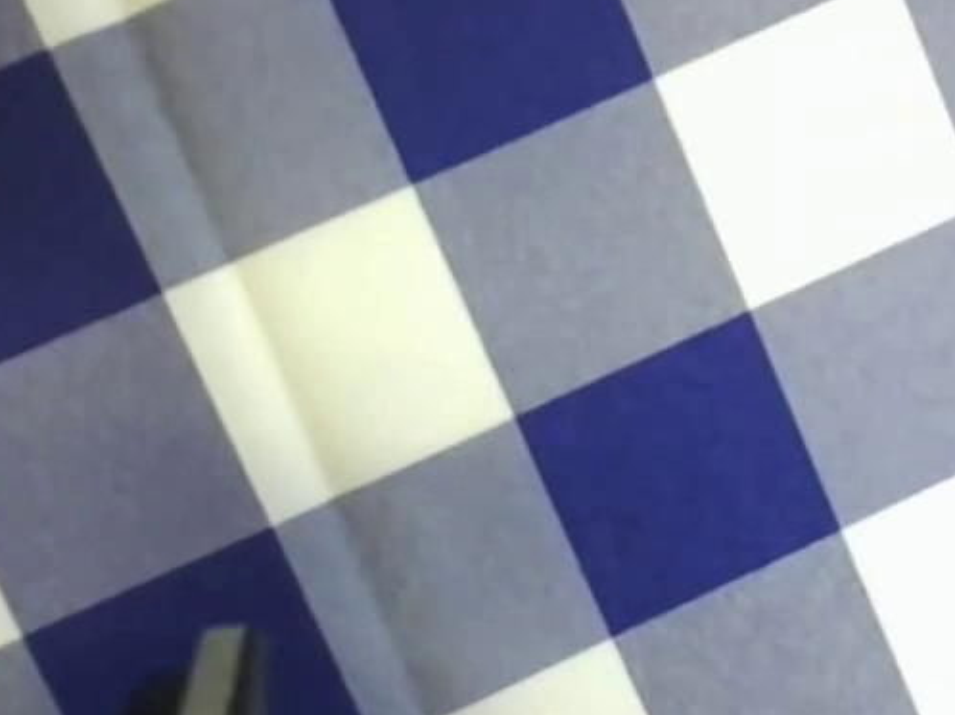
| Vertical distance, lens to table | 231 mm |
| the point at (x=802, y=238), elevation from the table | 0 mm |
